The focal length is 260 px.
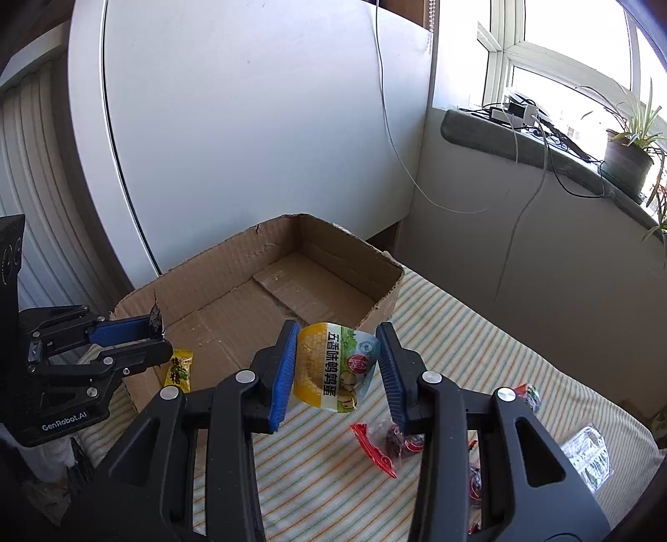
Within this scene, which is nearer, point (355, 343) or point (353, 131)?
point (355, 343)

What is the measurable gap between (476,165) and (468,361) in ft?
1.50

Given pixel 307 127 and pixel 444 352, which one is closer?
pixel 444 352

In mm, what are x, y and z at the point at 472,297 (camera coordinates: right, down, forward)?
(381, 95, 631)

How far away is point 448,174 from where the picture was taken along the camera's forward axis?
0.56 meters

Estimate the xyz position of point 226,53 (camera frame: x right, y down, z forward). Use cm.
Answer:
(-12.2, -23.7, 20.0)

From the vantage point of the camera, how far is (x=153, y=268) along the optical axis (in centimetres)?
26.8

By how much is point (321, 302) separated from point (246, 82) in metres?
0.28

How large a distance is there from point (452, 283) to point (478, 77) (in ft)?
2.91

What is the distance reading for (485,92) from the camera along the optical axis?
840 millimetres

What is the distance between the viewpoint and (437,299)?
29.4 cm

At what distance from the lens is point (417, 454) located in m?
0.16

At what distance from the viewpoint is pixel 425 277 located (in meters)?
0.74

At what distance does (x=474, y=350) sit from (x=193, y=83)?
1.384ft

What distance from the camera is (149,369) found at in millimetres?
190

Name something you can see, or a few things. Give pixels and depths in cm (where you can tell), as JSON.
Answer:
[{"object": "yellow candy", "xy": [179, 369], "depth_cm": 19.2}, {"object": "open cardboard box", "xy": [377, 307], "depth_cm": 20.2}, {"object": "clear packet", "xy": [588, 455]}, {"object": "cloth", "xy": [480, 334], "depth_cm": 25.2}]

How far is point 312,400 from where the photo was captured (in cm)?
9.5

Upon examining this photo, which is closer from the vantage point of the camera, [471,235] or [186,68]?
[186,68]
